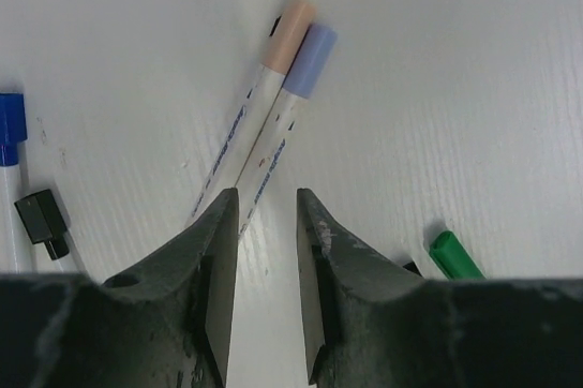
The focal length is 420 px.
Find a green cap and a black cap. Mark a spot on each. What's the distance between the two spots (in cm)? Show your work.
Green cap: at (448, 253), depth ≈ 18.4 cm
Black cap: at (38, 208), depth ≈ 19.3 cm
Gap in the image plane ≈ 18.8 cm
Depth gap = 19.3 − 18.4 = 0.9 cm
Straight-line distance = √(gap in the image plane² + depth gap²) = √(18.8² + 0.9²) = 18.8 cm
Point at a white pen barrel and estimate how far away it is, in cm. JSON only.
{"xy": [19, 248], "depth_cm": 20.3}
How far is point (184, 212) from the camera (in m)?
0.20
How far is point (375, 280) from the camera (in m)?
0.07
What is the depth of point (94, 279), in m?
0.21
